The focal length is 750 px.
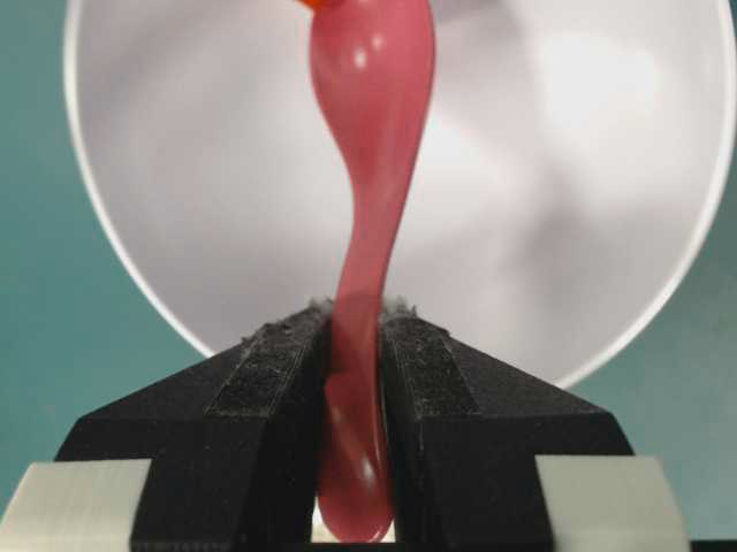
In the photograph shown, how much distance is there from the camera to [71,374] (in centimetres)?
31.1

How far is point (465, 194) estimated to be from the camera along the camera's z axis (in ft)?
0.716

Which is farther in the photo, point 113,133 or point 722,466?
point 722,466

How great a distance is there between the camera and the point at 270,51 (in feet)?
0.705

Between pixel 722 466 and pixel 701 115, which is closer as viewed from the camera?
pixel 701 115

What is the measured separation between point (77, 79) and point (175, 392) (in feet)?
0.350

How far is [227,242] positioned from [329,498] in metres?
0.092

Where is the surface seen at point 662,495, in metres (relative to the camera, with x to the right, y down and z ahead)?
(0.030, 0.021, 0.075)

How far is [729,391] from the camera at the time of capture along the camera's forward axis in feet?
0.764

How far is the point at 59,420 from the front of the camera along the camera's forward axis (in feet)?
1.062

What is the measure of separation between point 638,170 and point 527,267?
0.128ft

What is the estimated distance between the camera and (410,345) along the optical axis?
0.391 ft

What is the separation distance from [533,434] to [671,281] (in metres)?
0.086

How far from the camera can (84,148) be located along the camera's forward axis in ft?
0.601

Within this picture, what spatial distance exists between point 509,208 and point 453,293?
2.9 cm

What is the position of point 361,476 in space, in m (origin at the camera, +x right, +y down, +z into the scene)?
(0.000, 0.035, 0.141)

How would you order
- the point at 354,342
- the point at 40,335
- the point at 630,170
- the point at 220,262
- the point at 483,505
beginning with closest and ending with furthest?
the point at 483,505
the point at 354,342
the point at 630,170
the point at 220,262
the point at 40,335

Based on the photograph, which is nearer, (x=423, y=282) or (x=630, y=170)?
(x=630, y=170)

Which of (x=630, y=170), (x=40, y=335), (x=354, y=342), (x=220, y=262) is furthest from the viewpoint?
(x=40, y=335)

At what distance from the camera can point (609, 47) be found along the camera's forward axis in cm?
17.9

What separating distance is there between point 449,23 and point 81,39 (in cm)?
9.4

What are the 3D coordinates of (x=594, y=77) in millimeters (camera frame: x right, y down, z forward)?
(59, -53, 187)

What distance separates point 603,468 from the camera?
0.078 metres
